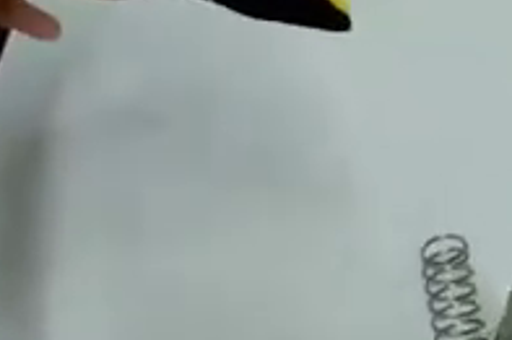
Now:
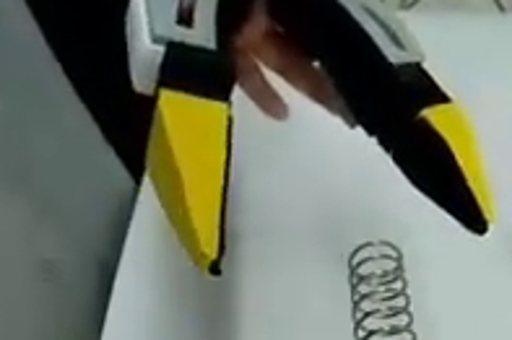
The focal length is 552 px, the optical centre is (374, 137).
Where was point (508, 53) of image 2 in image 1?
out of view
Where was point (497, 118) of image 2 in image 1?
[425, 31]
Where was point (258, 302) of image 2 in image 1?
out of view
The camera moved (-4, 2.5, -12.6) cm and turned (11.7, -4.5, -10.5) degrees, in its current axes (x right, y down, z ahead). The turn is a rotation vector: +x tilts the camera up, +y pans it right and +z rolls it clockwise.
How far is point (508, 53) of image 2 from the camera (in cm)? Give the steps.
In image 1: out of view, so can't triangulate
Depth by eye ≈ 51.0 cm
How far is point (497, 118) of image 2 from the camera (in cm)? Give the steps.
In image 1: (425, 31)
Lens distortion: small
With the camera's turn undone = (425, 31) rotated by (-11.7, 4.5, 10.5) degrees = (476, 159)
Shift in y = 159 - 118 = 41 px
Pixels from centre = 159 - 137 = 22 px
Depth = (focal length × move down - pixels from centre × move ahead) / shift = (552 × 2.5 - 22 × (-12.6)) / 41 = (1380 - (-277.2)) / 41 = 1657.2 / 41 = 40.4 cm
